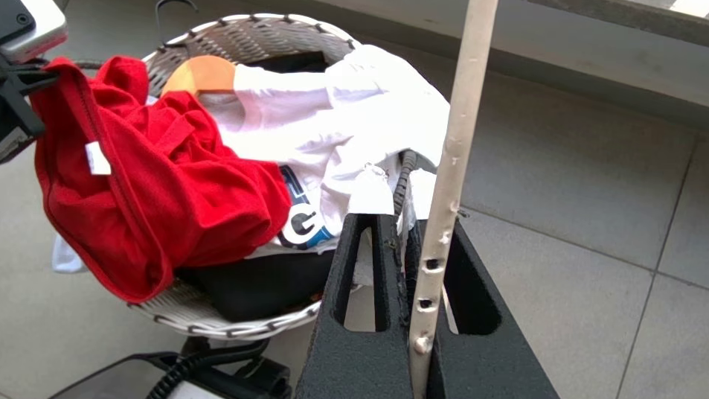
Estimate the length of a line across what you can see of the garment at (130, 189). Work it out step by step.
Actual size ~ 19.1 cm
Edges: (78, 254), (200, 104)
Size in pixels = sqrt((200 - 78)**2 + (254 - 104)**2) = 193 px
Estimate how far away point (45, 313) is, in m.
0.890
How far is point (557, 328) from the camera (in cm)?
73.9
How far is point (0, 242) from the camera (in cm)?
93.2
